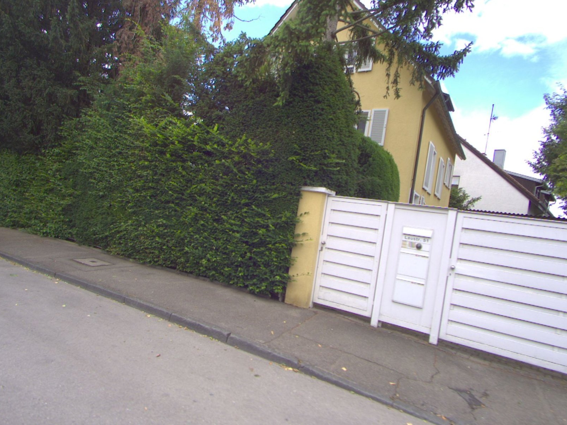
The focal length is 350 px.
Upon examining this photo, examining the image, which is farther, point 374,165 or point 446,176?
point 446,176

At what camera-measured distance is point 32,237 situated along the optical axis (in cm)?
957

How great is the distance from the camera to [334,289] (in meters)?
5.92

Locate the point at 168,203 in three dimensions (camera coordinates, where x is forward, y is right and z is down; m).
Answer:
(7.46, -2.49, -0.20)

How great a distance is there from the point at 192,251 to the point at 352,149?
371cm

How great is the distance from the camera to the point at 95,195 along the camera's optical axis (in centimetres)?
869

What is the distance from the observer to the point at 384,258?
557cm

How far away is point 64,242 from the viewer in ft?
30.4

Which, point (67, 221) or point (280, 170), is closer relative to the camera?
point (280, 170)

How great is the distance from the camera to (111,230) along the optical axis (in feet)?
27.3

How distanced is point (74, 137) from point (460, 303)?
10.3 metres

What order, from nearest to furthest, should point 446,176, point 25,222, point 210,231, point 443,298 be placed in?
1. point 443,298
2. point 210,231
3. point 25,222
4. point 446,176

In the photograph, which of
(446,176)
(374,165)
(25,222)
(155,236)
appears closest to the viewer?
(155,236)

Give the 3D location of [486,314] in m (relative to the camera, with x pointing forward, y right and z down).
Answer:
(4.95, 2.80, 1.36)

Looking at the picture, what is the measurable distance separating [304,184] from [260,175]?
0.87 meters

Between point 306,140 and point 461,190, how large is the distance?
2351 centimetres

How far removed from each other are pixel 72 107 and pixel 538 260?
35.5ft

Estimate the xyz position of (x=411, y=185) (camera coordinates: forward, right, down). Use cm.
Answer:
(1266, 452, -93)

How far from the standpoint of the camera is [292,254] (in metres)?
6.14

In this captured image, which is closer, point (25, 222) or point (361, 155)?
point (361, 155)

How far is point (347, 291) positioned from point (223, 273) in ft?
8.13

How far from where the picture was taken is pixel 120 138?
8.28 meters

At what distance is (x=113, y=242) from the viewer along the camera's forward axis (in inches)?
328
